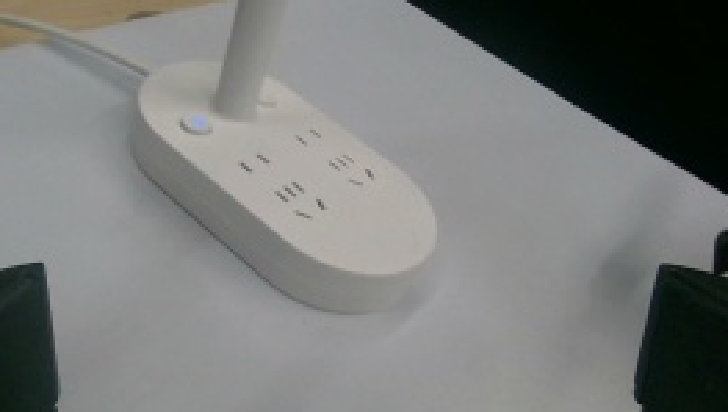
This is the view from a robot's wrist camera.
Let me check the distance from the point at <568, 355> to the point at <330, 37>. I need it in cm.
roughly 30.7 centimetres
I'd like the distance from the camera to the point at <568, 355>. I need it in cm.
Somewhere near 32.4 centimetres.
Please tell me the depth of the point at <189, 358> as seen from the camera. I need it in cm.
The depth is 23.7 centimetres.
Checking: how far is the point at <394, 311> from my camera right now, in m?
Its depth is about 0.301 metres.
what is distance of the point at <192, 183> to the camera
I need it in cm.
About 28.4 centimetres from the camera.
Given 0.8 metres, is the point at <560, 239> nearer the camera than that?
yes
